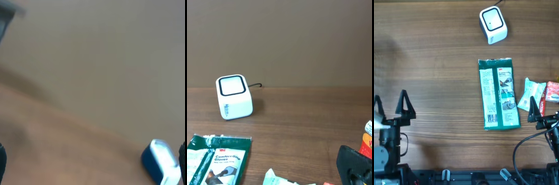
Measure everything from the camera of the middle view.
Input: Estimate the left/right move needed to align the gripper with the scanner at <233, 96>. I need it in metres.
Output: 0.064m to the left.
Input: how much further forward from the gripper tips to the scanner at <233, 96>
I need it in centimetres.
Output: Estimated 33.2cm.
